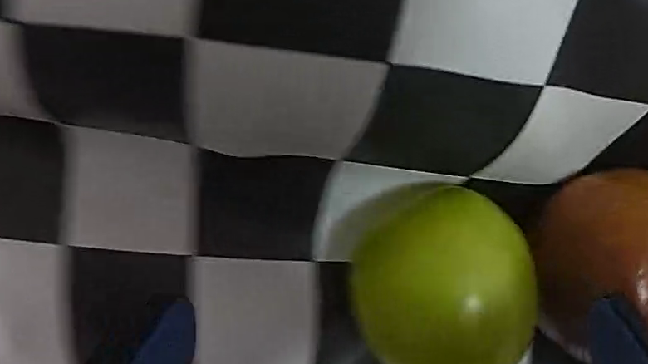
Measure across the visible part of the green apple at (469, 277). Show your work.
True span ~ 5.5 cm
Edges: (376, 354), (522, 234)
Span in the image = sqrt((522 - 376)**2 + (354 - 234)**2) = 189 px
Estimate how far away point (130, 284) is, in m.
0.139
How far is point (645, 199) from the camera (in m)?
0.143
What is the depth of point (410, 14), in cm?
10.2
